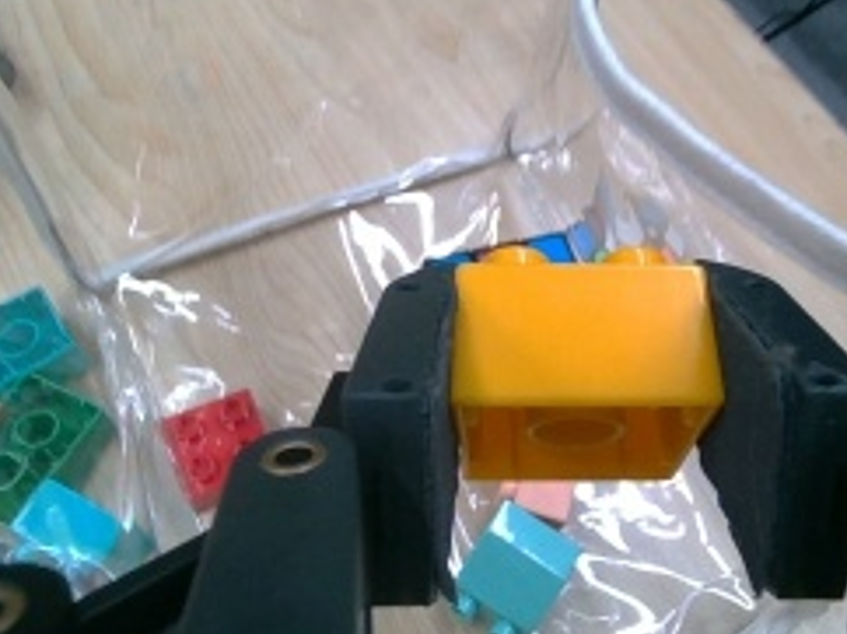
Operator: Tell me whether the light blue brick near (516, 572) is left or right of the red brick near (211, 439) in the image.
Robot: right
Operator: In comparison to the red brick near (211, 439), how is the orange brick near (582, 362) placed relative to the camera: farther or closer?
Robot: closer
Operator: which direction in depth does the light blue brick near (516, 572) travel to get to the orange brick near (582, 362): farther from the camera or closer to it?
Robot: closer
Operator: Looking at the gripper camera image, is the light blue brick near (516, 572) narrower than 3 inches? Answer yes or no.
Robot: yes
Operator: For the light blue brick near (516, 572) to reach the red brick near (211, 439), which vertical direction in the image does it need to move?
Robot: up
